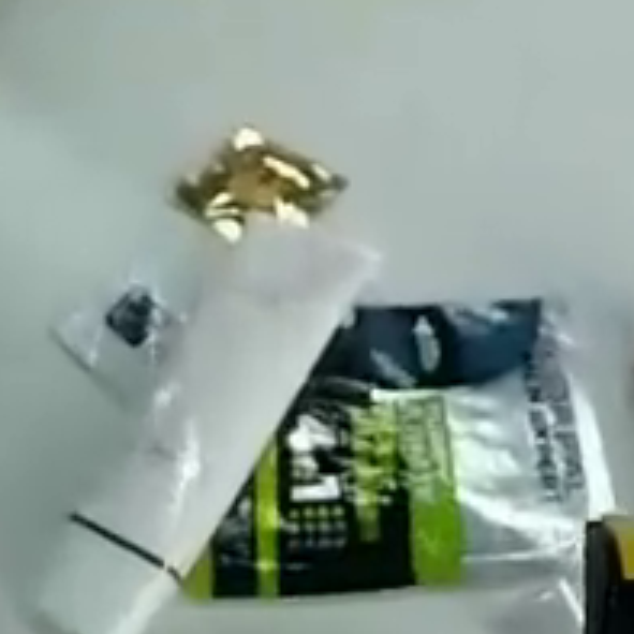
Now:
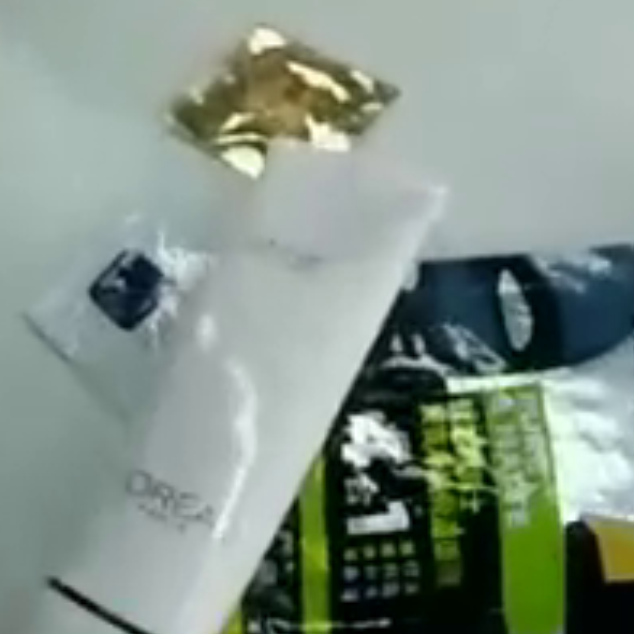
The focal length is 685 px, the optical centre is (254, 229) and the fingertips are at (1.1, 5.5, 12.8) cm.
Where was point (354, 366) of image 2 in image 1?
[301, 378]
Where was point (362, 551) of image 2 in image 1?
[303, 512]
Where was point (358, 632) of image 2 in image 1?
[299, 571]
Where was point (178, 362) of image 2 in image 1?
[171, 370]
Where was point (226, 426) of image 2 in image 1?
[207, 415]
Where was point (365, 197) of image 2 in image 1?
[317, 259]
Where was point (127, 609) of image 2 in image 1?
[133, 536]
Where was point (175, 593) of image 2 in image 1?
[166, 531]
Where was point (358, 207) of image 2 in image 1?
[312, 265]
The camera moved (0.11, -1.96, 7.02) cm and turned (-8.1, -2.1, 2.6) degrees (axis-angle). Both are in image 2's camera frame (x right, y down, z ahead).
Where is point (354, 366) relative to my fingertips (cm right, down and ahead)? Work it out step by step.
Same point in image 1: (301, 378)
Lens distortion: small
With the camera's turn undone = (301, 378) rotated by (8.1, 2.1, -2.6) degrees = (330, 277)
Parallax in y = 277 − 366 = -89 px
Pixels from centre = 277 − 229 = 48 px
Depth = (focal length × move down − pixels from centre × move ahead) ÷ parallax = (685 × (-1.96) − 48 × 7.02) ÷ (-89) = (-1342.6 − 336.96) ÷ (-89) = -1679.56 ÷ (-89) = 18.9 cm
Right of the camera = (x − centre x) × depth ÷ focal length = (354 − 254) × 18.9 ÷ 685 = 2.8 cm
Down from the camera = (y − centre y) × depth ÷ focal length = (366 − 229) × 18.9 ÷ 685 = 3.8 cm
From the fingertips = (right, down, depth) − fingertips = (2.8, 3.8, 18.9) − (1.1, 5.5, 12.8) = (1.7, -1.7, 6.1) cm
If I closed now, would that point be between the fingertips? no
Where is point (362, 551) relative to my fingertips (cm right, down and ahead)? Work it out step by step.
Same point in image 1: (303, 512)
Lens distortion: noticeable, but triangulation still works here
With the camera's turn undone = (303, 512) rotated by (8.1, 2.1, -2.6) degrees = (336, 402)
Parallax in y = 402 − 551 = -149 px
Pixels from centre = 402 − 229 = 173 px
Depth = (focal length × move down − pixels from centre × move ahead) ÷ parallax = (685 × (-1.96) − 173 × 7.02) ÷ (-149) = (-1342.6 − 1214.46) ÷ (-149) = -2557.06 ÷ (-149) = 17.2 cm
Right of the camera ≈ 2.9 cm
Down from the camera ≈ 8.9 cm
From the fingertips = (right, down, depth) − fingertips = (2.9, 8.9, 17.2) − (1.1, 5.5, 12.8) = (1.8, 3.4, 4.4) cm
If I closed now, would that point be between the fingertips? no
